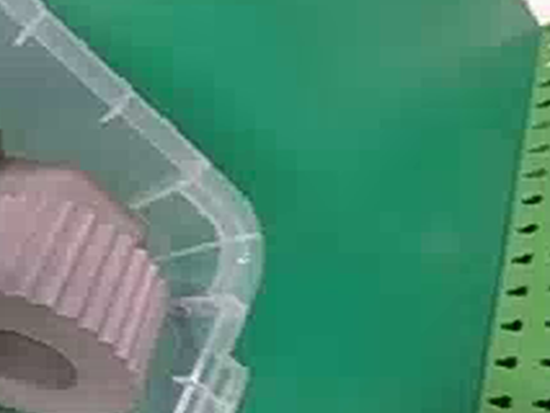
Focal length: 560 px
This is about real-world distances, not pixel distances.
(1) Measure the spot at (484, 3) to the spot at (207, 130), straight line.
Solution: approx 622 mm
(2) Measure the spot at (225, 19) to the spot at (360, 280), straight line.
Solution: approx 280 mm
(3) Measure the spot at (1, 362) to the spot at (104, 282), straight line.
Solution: approx 73 mm
